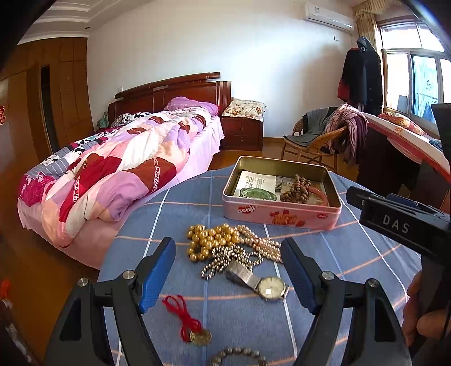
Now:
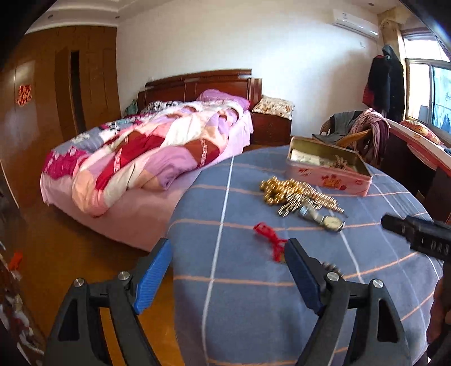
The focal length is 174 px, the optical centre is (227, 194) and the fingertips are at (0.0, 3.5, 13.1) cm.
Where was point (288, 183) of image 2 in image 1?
[219, 230]
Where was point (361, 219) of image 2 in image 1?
[323, 266]
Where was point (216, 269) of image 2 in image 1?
[121, 345]
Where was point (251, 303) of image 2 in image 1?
out of view
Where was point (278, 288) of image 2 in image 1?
out of view
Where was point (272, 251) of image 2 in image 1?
[182, 330]
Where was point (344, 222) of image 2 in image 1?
[288, 286]
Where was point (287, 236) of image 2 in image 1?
[205, 309]
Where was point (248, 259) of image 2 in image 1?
[154, 337]
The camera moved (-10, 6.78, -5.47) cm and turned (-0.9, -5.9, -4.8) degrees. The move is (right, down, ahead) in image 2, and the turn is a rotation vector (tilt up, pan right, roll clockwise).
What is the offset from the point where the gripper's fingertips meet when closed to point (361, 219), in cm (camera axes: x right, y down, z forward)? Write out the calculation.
In image 1: (323, 266)
Lens distortion: too large to triangulate
Estimated depth ≈ 23.7 cm
Right of the camera ≈ 23.7 cm
Down from the camera ≈ 4.4 cm
Offset = (right, down, depth) − fingertips = (23.7, 4.4, 23.7) − (0.0, 3.5, 13.1) = (23.7, 0.9, 10.6) cm
Is that point where the fingertips would close? no
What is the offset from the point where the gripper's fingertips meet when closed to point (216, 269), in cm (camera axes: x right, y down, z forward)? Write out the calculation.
In image 1: (121, 345)
Lens distortion: too large to triangulate
Estimated depth ≈ 17.6 cm
Right of the camera ≈ -1.2 cm
Down from the camera ≈ 8.2 cm
Offset = (right, down, depth) − fingertips = (-1.2, 8.2, 17.6) − (0.0, 3.5, 13.1) = (-1.2, 4.7, 4.5) cm
Is that point where the fingertips would close? no
